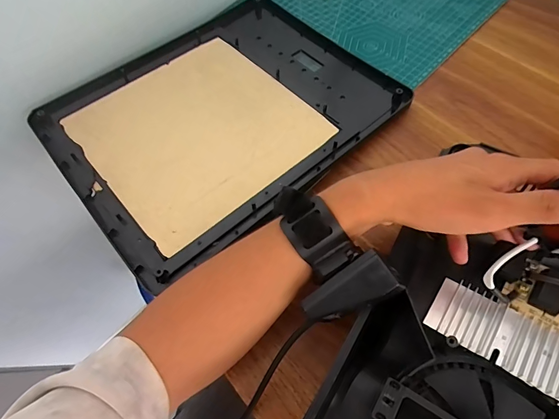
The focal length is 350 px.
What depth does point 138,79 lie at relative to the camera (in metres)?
0.443

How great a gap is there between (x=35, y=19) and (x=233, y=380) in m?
0.395

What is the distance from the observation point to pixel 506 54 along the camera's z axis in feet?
1.430

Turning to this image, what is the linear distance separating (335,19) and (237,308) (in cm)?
42.2

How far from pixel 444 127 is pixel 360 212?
0.711ft

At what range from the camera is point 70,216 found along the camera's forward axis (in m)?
0.764

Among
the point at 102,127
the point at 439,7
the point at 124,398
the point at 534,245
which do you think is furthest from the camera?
the point at 439,7

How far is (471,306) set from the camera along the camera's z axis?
0.281 metres

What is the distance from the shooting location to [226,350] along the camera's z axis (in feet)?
0.868

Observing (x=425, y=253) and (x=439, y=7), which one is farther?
(x=439, y=7)

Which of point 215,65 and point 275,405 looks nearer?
point 275,405

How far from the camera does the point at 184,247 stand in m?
0.320

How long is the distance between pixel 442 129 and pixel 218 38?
0.305 meters

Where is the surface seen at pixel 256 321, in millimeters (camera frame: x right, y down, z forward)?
(-18, 85, 268)

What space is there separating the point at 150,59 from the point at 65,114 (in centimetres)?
12.5

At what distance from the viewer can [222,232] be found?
0.326 meters

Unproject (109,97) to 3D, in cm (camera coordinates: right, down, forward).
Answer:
(-21.0, -13.8, 43.4)

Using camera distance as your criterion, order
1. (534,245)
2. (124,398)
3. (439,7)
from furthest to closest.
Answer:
(439,7)
(534,245)
(124,398)

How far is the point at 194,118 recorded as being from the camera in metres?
0.393

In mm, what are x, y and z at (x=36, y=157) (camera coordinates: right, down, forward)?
(-376, -81, 543)

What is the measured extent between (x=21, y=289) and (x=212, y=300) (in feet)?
2.513

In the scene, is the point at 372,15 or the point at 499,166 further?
the point at 372,15

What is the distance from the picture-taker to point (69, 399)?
221mm
